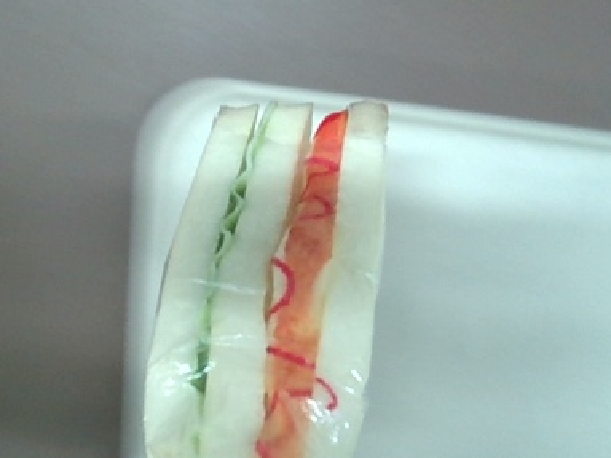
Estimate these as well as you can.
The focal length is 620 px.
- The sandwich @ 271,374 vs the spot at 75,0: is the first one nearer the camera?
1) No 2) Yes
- 2
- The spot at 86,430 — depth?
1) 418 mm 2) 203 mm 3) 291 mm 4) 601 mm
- 3
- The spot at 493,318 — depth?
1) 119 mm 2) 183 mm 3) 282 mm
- 3
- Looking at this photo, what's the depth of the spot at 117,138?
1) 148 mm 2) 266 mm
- 2
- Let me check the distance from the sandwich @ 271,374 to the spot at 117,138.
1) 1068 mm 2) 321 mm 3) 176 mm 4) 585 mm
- 3
